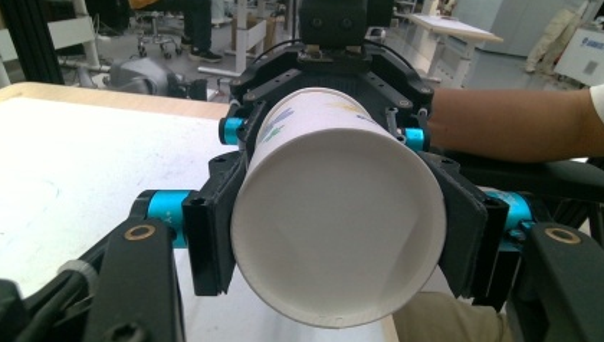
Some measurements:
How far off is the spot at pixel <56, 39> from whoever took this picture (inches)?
around 74.6 in
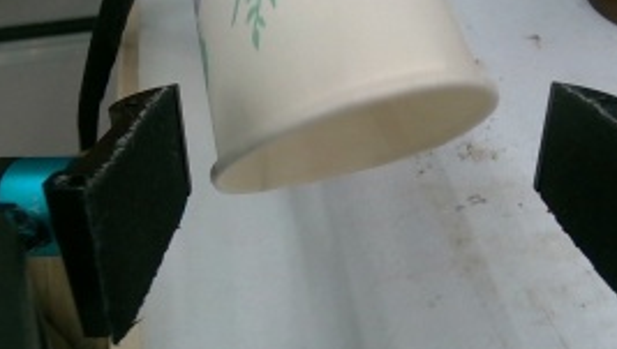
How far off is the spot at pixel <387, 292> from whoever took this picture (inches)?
around 8.6 in
